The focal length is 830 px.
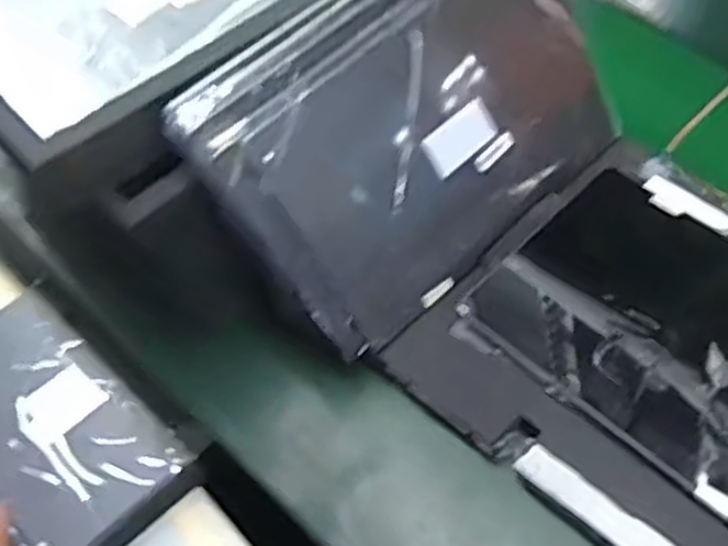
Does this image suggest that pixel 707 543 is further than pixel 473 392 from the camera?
No

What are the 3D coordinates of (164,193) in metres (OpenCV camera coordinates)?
(-0.115, -0.045, 0.536)

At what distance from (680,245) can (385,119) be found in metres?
0.22

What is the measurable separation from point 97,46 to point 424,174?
237 millimetres

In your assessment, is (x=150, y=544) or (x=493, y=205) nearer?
(x=493, y=205)

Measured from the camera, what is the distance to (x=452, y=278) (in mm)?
591

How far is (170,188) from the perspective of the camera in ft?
1.76

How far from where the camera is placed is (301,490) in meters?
0.55

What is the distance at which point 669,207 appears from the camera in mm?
578

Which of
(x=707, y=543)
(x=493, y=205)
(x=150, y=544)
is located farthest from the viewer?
(x=150, y=544)

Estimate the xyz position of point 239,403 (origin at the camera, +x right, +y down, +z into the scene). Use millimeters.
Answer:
(-82, 92, 589)

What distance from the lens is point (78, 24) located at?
62.6 cm

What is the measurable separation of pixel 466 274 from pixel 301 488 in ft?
0.61

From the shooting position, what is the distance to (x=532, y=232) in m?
0.61

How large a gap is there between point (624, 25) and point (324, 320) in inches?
23.22

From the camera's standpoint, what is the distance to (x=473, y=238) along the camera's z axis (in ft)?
1.95

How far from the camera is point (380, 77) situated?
535mm

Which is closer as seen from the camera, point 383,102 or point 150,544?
point 383,102

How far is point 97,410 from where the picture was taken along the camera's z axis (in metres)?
0.73

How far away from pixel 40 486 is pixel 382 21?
449 millimetres

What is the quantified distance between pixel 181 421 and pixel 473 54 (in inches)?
14.70

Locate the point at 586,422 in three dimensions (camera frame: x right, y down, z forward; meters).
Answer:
(0.143, 0.094, 0.506)

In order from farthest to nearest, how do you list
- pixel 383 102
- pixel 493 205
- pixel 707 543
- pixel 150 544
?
1. pixel 150 544
2. pixel 493 205
3. pixel 383 102
4. pixel 707 543
